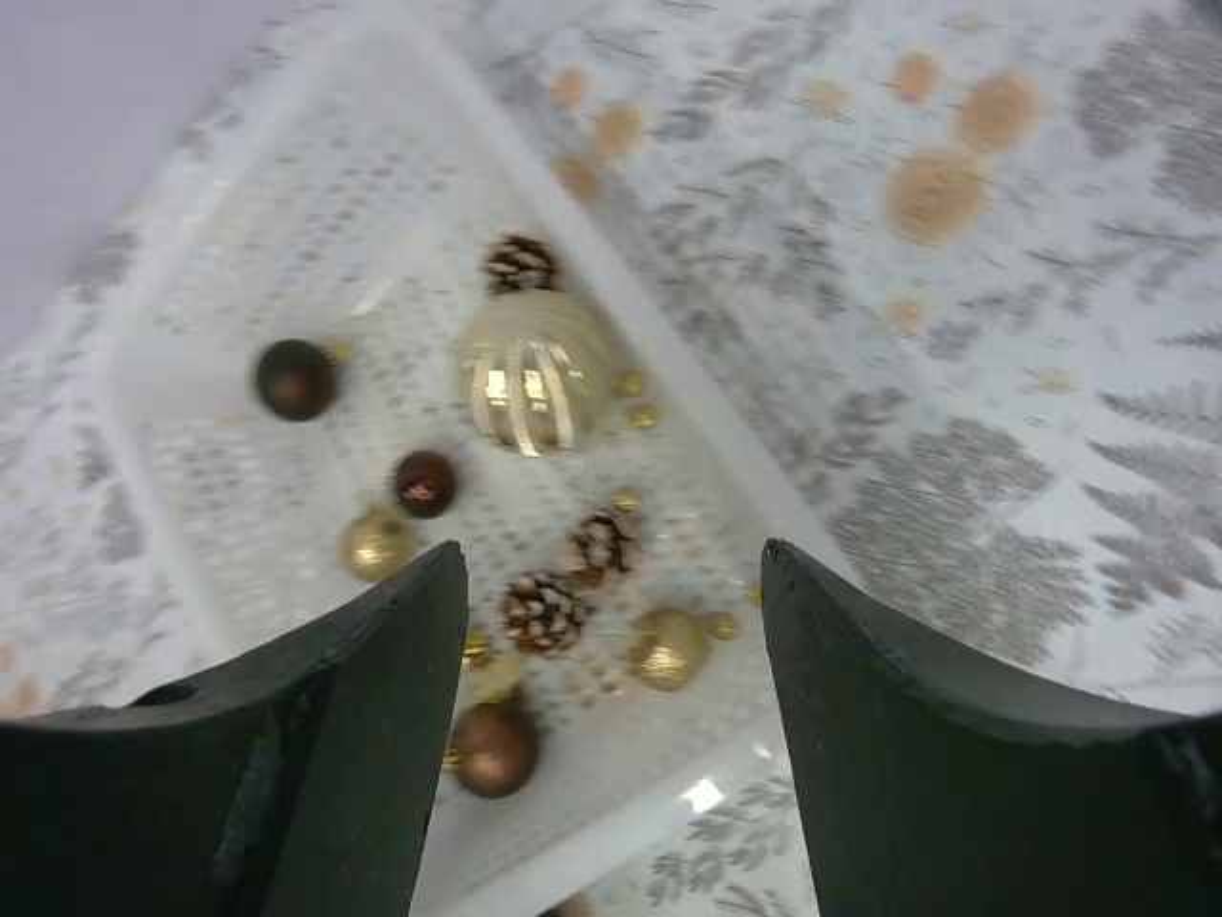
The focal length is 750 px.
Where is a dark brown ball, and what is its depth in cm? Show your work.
Pixel: (294, 371)
Edges: (254, 381), (337, 381)
Size in pixels = 337 − 254 = 83 px
Actual size ≈ 4.4 cm
Depth = focal length × actual size / size in pixels = 750 × 4.4 / 83 = 39.8 cm
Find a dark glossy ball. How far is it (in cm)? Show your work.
Pixel: (493, 736)
Edges: (491, 703), (501, 798)
Size in pixels = √((501 − 491)² + (798 − 703)²) = 96 px
Actual size ≈ 4.5 cm
Depth = focal length × actual size / size in pixels = 750 × 4.5 / 96 = 35.2 cm
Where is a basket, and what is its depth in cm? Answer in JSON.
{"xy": [350, 218], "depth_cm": 42.2}
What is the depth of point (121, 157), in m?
0.499
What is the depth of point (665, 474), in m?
0.373
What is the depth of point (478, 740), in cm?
35.7
